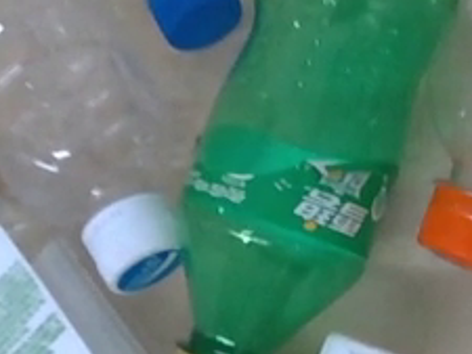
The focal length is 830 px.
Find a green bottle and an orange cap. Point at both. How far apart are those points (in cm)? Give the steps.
Green bottle: pixel (357, 1), depth ≈ 24.1 cm
Orange cap: pixel (468, 229), depth ≈ 22.1 cm
Difference across the image ≈ 7.1 cm
Depth difference = 24.1 - 22.1 = 2.0 cm
Straight-line distance = sqrt(difference across the image^2 + depth difference^2) = sqrt(7.1^2 + 2.0^2) = 7.4 cm
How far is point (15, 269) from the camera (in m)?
0.284
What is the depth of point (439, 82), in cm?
24.7
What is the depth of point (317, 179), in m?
0.230
